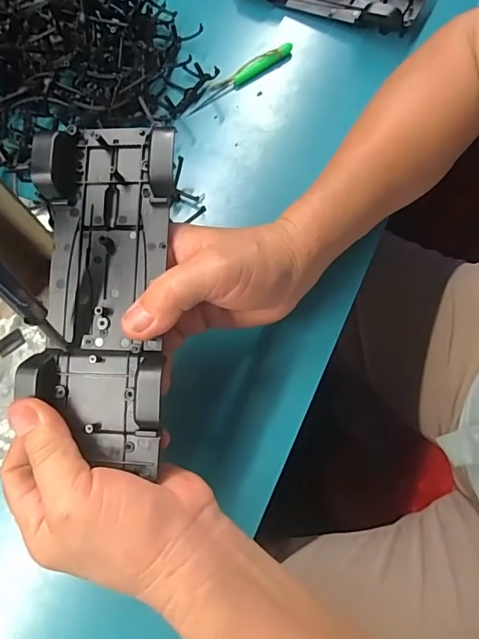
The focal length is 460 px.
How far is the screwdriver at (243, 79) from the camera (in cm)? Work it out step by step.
Edges: (186, 111), (292, 48)
Real span across the line of sight ~ 11.2 cm
Span in the image = sqrt((292 - 186)**2 + (111 - 48)**2) = 123 px
Depth = focal length * real span / span in the image = 460 * 11.2 / 123 = 41.9 cm
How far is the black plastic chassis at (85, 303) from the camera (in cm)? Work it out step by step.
Edges: (116, 127), (98, 467)
Real span across the line of sight ~ 18.5 cm
Span in the image = sqrt((116 - 98)**2 + (467 - 127)**2) = 340 px
Depth = focal length * real span / span in the image = 460 * 18.5 / 340 = 25.0 cm
